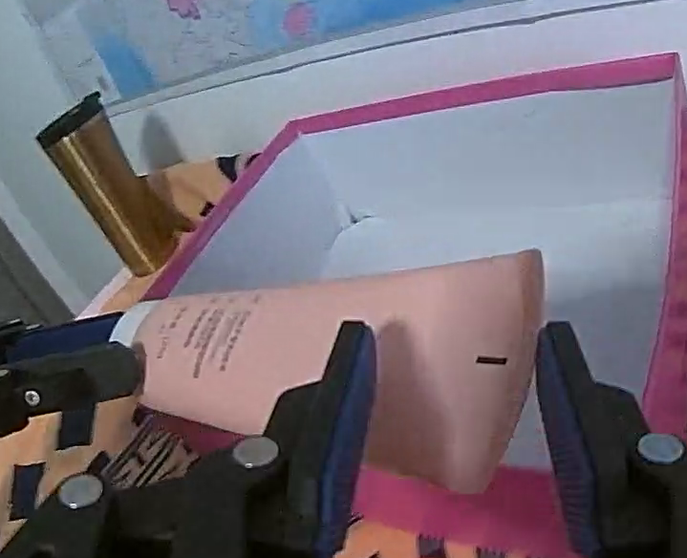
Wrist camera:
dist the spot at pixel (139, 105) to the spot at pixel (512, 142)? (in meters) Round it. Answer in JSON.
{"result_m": 0.51}

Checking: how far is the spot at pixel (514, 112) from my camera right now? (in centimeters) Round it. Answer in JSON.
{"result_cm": 34}

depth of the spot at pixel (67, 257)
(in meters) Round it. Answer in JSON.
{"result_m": 1.41}

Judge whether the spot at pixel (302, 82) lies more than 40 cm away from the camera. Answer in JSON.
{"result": true}

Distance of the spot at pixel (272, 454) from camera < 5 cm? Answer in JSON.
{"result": false}

